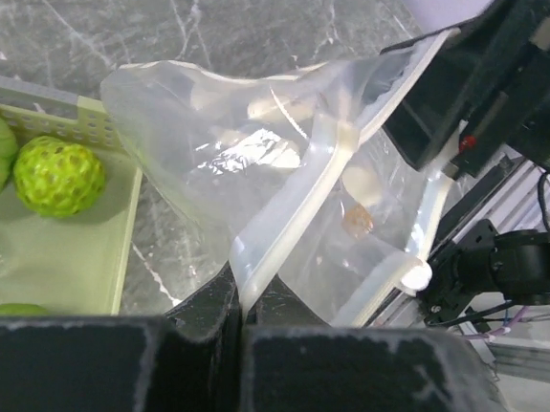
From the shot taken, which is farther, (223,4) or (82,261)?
(223,4)

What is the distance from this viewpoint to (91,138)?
0.37m

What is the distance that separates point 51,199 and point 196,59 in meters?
0.26

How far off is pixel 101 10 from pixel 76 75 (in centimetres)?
9.3

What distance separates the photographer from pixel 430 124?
190 millimetres

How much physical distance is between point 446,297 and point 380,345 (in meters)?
0.55

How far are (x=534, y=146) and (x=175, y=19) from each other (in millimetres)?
446

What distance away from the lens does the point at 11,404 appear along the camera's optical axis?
28 millimetres

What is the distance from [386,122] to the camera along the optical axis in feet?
0.71

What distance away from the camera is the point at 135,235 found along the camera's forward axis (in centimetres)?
39.4

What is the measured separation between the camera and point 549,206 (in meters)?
0.68

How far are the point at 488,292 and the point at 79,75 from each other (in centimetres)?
58.8

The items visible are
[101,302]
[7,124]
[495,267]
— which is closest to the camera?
[7,124]

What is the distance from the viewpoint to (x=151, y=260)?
0.39 m

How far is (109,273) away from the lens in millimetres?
373

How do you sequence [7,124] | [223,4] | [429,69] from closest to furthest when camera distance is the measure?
[429,69] < [7,124] < [223,4]

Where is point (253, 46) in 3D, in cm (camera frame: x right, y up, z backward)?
(-3.0, 21.8, -51.0)

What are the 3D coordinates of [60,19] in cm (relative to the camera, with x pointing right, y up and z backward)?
(-24.4, 21.2, -41.8)

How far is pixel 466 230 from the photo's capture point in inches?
22.90

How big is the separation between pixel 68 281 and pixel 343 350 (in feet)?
1.28

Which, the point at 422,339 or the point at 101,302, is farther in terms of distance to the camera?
the point at 101,302

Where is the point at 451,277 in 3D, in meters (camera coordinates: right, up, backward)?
(0.248, -0.101, -0.525)

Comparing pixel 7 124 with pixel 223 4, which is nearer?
pixel 7 124
